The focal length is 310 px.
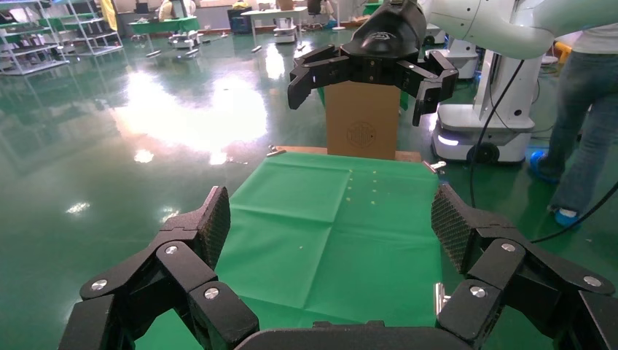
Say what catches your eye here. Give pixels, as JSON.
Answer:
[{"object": "brown cardboard box", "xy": [362, 142]}, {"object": "person", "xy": [582, 130]}]

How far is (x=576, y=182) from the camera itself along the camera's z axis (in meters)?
1.464
